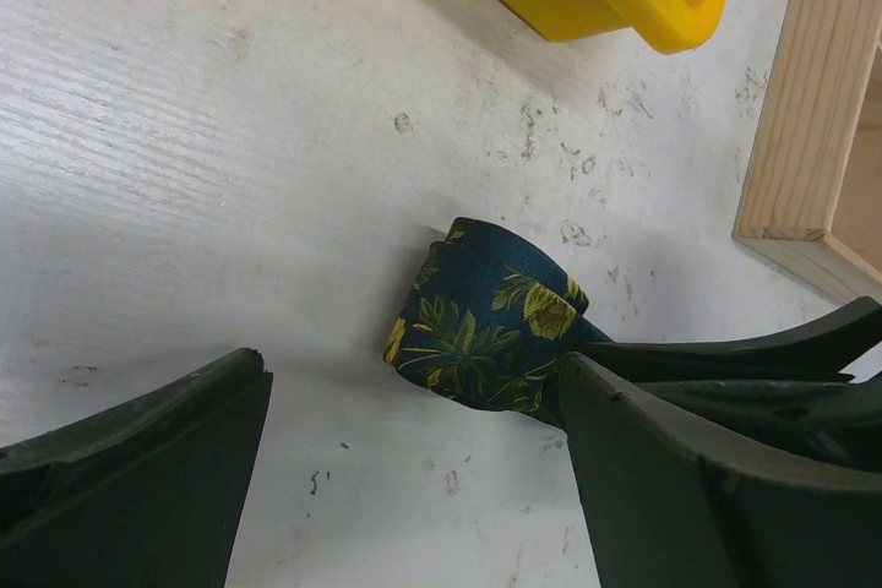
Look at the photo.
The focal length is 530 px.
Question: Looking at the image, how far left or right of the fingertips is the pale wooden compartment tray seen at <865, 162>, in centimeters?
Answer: 30.9 centimeters to the right

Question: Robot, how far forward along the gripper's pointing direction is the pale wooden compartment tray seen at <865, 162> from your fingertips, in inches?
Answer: roughly 9.0 inches

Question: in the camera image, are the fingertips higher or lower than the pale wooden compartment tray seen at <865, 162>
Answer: lower

